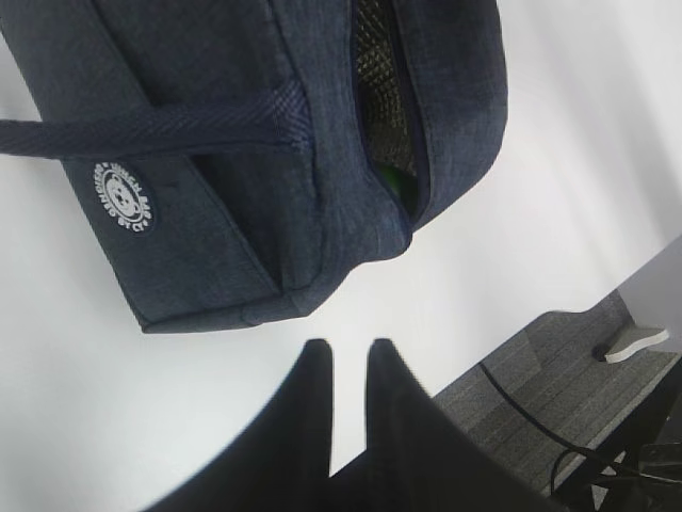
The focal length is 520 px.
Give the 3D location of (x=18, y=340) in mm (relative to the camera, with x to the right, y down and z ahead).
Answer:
(-174, 55, 285)

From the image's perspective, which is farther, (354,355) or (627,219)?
(627,219)

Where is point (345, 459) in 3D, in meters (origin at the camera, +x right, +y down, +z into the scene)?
(0.003, 0.150, 0.359)

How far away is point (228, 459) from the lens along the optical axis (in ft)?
0.239

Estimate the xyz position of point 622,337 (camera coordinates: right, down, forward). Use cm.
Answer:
(79.8, 28.0, 150.0)

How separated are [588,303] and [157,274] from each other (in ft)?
1.278

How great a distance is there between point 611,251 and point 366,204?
411mm

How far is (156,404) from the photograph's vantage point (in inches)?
12.22

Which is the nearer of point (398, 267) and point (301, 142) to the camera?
point (301, 142)

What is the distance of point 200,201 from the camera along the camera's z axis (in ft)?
0.657

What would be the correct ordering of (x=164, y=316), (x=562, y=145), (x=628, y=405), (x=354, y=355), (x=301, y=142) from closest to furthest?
(x=301, y=142) → (x=164, y=316) → (x=354, y=355) → (x=562, y=145) → (x=628, y=405)

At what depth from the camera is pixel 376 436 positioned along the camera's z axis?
9.3cm

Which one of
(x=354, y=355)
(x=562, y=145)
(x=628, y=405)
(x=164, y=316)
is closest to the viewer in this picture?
(x=164, y=316)

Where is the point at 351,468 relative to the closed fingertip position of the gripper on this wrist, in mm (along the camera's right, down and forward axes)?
(4, 123, 243)

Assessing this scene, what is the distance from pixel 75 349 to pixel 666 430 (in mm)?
519

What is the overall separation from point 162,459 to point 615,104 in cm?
51.1

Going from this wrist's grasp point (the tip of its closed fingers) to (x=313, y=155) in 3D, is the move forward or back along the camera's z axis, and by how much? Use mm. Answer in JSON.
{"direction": "forward", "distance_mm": 35}

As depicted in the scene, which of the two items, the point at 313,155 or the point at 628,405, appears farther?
the point at 628,405

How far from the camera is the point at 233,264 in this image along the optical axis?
0.673 feet

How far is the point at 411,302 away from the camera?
0.396 meters

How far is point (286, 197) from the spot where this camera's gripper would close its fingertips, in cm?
7.1

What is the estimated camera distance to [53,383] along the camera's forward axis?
0.950 ft

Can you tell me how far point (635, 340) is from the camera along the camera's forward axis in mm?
1467

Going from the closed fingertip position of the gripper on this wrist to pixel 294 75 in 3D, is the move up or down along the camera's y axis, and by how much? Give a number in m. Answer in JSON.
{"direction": "up", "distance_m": 0.081}

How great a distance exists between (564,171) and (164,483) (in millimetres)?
410

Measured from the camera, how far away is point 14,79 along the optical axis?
0.979ft

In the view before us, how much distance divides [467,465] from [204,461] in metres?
0.287
